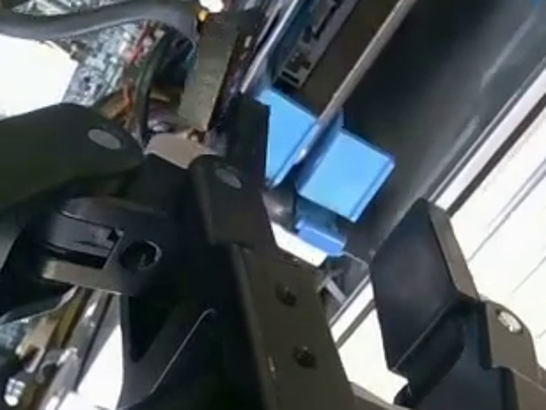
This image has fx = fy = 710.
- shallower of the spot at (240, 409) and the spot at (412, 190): the spot at (240, 409)
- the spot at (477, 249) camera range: 17 inches
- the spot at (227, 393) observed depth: 3 inches
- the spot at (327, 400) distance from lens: 3 inches
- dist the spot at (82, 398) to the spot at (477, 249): 10 inches
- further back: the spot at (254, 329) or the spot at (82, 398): the spot at (82, 398)
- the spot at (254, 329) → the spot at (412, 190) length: 7 inches
